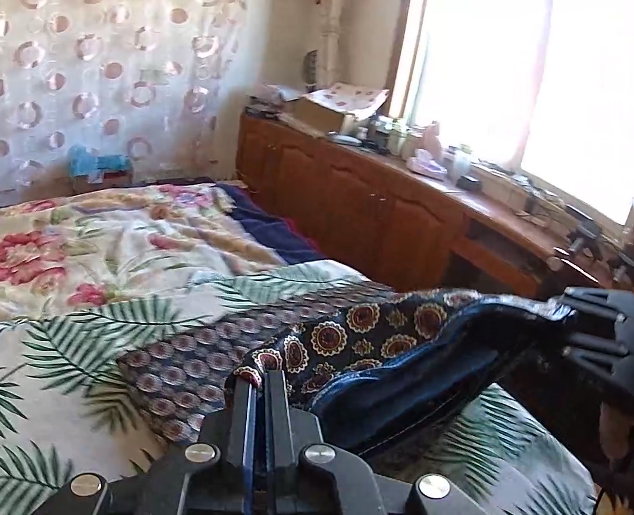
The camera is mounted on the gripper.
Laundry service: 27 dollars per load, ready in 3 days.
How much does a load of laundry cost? A load of laundry costs 27 dollars.
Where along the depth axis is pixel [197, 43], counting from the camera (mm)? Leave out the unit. 1635
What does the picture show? Black grippers hold up a dark patterned cloth item over a bed with a leaf-print cover, beside wooden cabinets and a bright window.
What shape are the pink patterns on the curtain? Circles and rings
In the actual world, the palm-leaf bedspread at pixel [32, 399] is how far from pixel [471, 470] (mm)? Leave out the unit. 350
